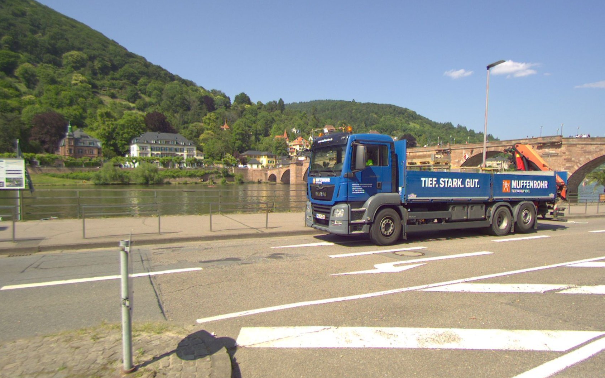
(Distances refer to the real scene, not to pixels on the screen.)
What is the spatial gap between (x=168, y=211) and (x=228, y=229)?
494 centimetres

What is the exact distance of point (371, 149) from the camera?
10.2m

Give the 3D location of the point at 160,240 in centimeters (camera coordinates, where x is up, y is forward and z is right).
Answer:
(-139, 989, -398)

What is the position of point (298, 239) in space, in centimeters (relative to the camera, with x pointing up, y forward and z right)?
(-141, 1013, -12)

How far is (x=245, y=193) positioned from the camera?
16.3 meters

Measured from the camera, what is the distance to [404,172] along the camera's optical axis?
33.3 ft

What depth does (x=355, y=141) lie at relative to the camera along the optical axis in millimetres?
9589

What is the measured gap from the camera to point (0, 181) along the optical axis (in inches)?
470

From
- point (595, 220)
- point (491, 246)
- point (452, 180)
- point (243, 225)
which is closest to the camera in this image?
point (491, 246)

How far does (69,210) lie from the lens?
13.1 metres

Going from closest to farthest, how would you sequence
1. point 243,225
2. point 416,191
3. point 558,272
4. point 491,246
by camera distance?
point 558,272 → point 491,246 → point 416,191 → point 243,225

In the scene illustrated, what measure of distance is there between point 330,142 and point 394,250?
363 centimetres

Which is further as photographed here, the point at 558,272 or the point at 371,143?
the point at 371,143

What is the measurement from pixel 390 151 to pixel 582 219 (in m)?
12.6

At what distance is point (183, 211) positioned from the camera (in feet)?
49.3

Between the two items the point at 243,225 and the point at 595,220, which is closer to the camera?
the point at 243,225

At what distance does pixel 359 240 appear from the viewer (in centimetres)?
999

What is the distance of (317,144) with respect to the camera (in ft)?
36.0

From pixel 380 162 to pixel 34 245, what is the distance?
903cm

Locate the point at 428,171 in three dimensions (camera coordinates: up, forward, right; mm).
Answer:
(518, 10557, 3795)

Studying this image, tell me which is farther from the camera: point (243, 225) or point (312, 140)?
point (243, 225)

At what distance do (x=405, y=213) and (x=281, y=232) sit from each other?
404cm

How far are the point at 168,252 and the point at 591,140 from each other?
293ft
